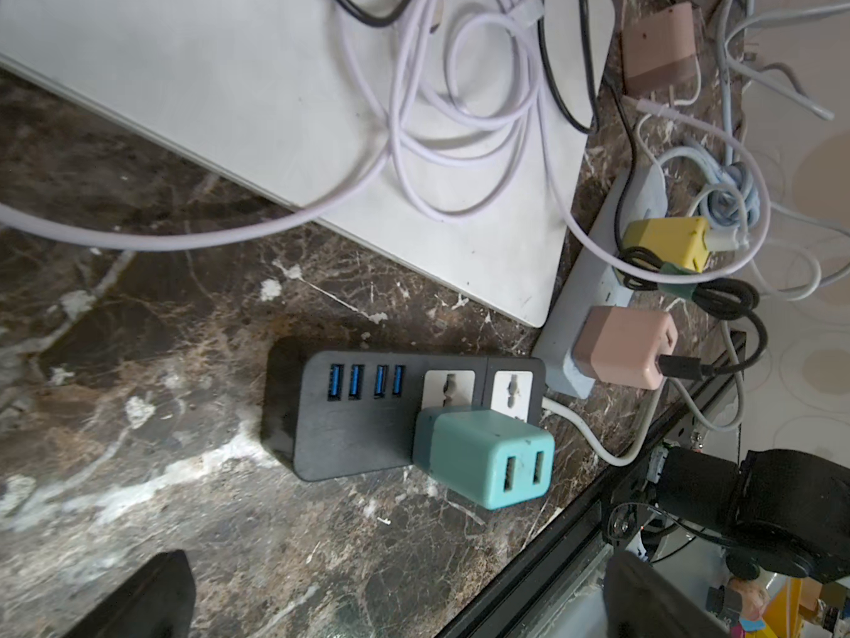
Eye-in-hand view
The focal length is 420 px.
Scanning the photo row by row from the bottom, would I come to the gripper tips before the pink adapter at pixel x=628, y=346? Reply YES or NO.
YES.
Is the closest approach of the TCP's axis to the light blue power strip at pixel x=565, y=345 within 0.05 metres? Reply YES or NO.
NO
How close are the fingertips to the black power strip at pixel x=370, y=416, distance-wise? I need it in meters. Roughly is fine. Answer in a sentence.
The Euclidean distance from the gripper fingertips to the black power strip at pixel x=370, y=416 is 0.08 metres.
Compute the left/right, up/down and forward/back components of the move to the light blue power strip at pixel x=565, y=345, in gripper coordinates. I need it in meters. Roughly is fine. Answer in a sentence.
The fingertips will meet the light blue power strip at pixel x=565, y=345 after a gripper-frame move of 0.11 metres to the right, 0.04 metres down and 0.17 metres forward.
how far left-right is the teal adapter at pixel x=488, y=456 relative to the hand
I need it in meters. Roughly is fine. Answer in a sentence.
Compared with the fingertips, the teal adapter at pixel x=488, y=456 sits off to the side by 0.03 metres to the right.
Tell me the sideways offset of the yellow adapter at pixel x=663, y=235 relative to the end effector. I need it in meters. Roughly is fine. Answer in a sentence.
The side-to-side move that centers the gripper on the yellow adapter at pixel x=663, y=235 is 0.18 metres to the right.
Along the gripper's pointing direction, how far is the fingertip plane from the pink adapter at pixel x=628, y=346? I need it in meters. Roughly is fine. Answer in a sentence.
The remaining forward travel before the fingers are even with the pink adapter at pixel x=628, y=346 is 0.15 metres.
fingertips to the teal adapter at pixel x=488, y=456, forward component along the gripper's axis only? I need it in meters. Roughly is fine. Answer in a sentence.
The axial distance from the jaws to the teal adapter at pixel x=488, y=456 is 0.06 metres.
